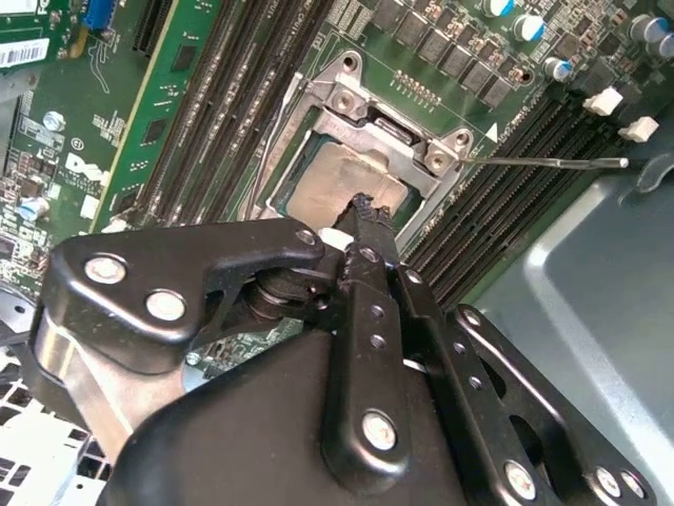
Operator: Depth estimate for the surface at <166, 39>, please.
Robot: 12.8 cm.
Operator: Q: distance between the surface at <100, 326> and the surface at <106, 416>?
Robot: 1.3 cm.
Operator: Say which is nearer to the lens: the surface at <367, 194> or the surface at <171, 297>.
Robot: The surface at <171, 297>.
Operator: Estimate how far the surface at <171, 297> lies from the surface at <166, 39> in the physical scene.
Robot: 9.6 cm.
